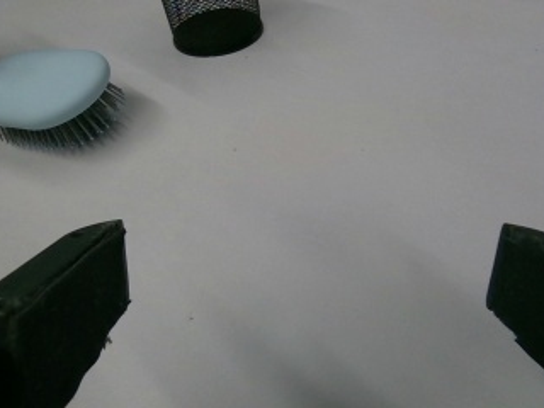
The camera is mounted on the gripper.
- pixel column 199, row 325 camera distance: 16.1 centimetres.
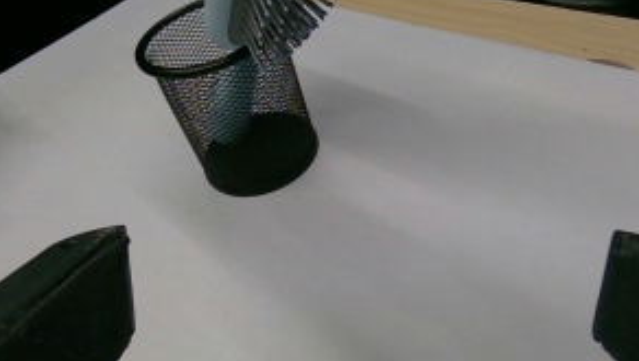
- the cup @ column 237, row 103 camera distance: 27.6 centimetres.
